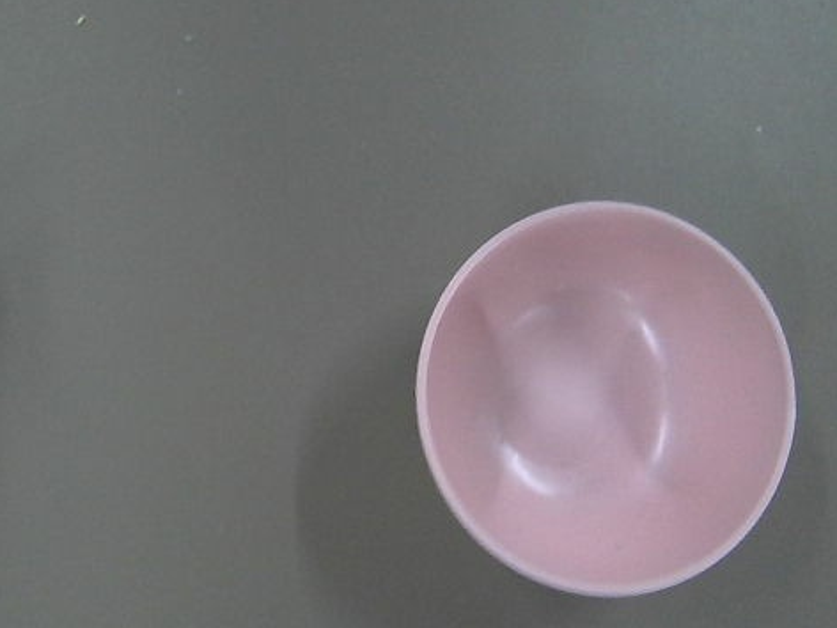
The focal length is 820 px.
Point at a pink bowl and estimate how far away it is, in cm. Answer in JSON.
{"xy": [607, 376], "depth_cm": 34.7}
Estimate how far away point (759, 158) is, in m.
0.363
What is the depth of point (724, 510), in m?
0.297
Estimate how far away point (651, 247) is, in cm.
31.6
